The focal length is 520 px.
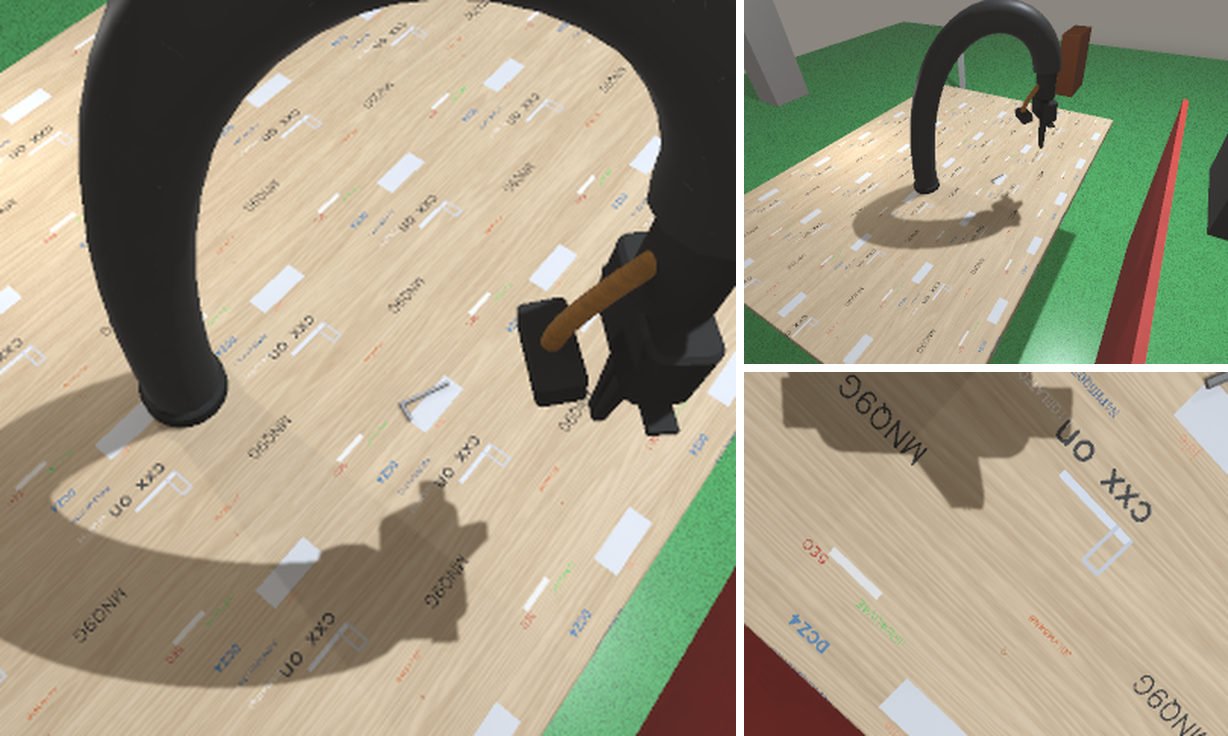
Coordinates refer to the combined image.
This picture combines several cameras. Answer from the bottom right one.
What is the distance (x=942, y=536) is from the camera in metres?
0.290

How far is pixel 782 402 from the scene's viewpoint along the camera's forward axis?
0.291 meters

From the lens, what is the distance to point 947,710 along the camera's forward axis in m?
0.297

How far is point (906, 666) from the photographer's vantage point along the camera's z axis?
0.297 metres

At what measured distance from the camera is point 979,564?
0.290 metres

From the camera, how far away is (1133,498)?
0.925ft

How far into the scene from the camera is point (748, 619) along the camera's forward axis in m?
0.301
